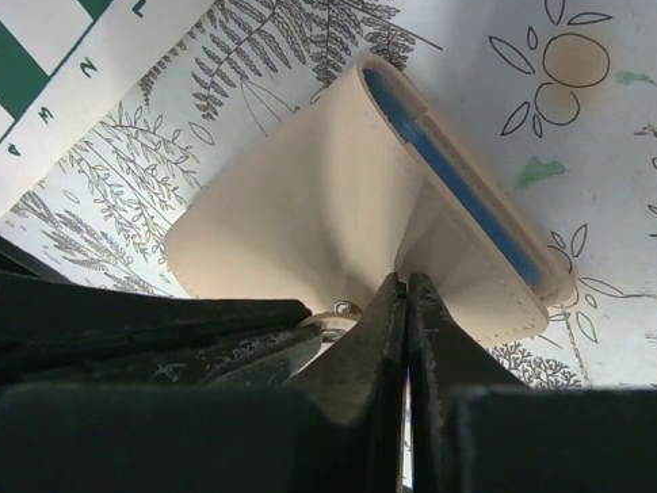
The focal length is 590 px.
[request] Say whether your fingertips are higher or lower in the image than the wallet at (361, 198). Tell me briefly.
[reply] In the image, the fingertips appear lower than the wallet at (361, 198).
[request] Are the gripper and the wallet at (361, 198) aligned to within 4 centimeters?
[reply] yes
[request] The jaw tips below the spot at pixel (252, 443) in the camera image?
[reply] No.
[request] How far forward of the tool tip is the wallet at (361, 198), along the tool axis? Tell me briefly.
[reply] Along the tool axis, the wallet at (361, 198) sits beyond the tool tip by 11 millimeters.
